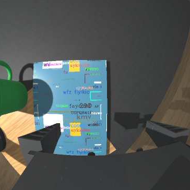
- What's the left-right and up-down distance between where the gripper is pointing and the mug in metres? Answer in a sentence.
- The in-plane displacement between the gripper axis and the mug amounts to 0.16 m left and 0.04 m up.
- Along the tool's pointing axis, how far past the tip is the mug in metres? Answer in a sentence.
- The approach depth from the fingertips to the mug is about 0.02 m.
